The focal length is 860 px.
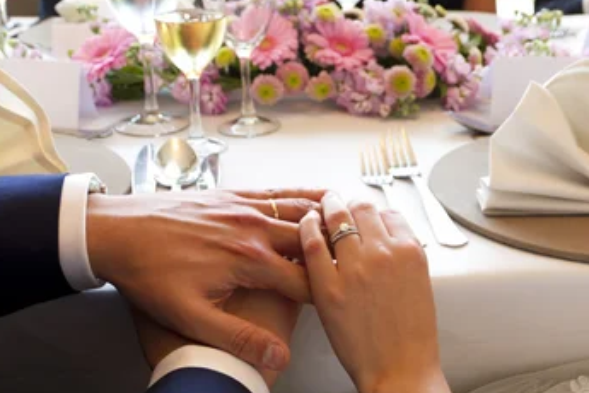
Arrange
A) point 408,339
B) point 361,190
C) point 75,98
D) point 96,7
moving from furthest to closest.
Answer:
point 96,7 → point 75,98 → point 361,190 → point 408,339

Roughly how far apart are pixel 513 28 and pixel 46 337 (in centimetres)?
87

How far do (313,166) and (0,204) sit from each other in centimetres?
39

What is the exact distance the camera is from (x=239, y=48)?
43.2 inches

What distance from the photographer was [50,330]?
2.54ft

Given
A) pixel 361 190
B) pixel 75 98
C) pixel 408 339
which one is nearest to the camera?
pixel 408 339

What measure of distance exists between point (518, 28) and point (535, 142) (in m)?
0.51

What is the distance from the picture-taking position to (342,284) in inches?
28.3

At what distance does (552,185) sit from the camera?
83 cm

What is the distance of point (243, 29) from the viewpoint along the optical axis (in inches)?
41.1

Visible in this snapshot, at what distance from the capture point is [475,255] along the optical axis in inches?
31.0

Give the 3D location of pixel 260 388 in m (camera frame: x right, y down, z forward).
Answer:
(-0.03, 0.15, 0.68)

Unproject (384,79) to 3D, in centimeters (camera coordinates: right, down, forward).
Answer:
(12, -16, 117)

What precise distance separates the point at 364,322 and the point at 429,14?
0.70m

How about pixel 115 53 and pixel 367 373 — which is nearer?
pixel 367 373

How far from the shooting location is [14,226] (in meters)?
0.72

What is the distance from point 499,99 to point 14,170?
609mm

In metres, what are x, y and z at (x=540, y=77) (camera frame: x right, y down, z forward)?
(0.32, -0.16, 1.11)

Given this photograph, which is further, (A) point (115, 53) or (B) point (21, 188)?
(A) point (115, 53)

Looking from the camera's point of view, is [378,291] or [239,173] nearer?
[378,291]

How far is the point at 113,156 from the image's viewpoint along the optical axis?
1.00 metres

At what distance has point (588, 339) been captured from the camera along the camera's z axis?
81cm

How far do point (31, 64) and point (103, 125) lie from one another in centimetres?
12
